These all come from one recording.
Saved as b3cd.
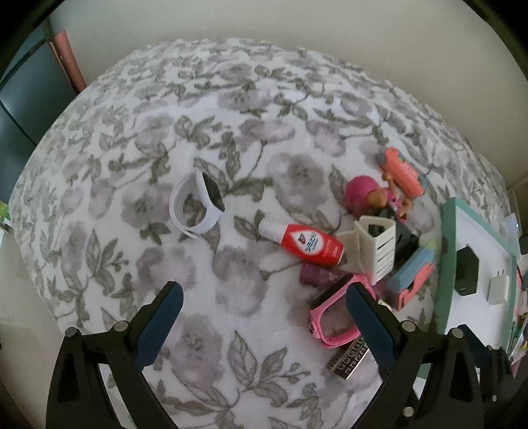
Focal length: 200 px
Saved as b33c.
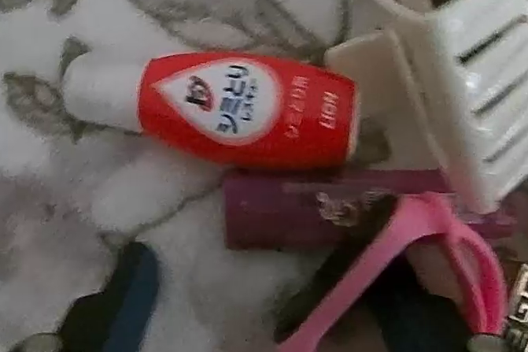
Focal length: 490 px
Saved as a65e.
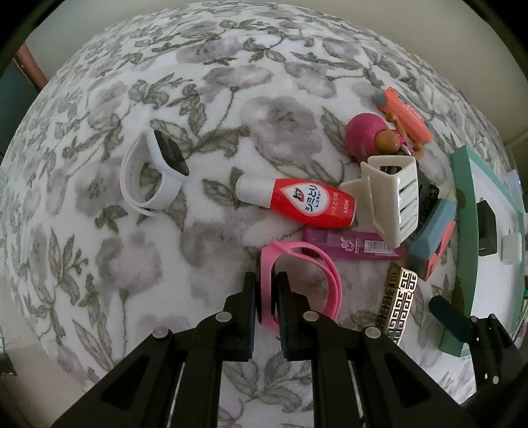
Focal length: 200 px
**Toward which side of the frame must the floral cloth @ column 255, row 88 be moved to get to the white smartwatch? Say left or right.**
left

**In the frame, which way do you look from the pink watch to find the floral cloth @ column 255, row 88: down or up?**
up

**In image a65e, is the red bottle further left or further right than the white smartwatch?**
right

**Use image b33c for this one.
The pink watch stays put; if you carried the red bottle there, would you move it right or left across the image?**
right

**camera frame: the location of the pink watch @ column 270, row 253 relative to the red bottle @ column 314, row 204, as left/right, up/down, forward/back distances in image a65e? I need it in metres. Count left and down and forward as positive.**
(0.026, 0.028, -0.003)

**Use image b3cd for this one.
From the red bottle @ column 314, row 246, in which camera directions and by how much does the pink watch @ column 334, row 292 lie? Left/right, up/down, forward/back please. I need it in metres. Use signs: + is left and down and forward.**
(-0.014, 0.036, -0.015)

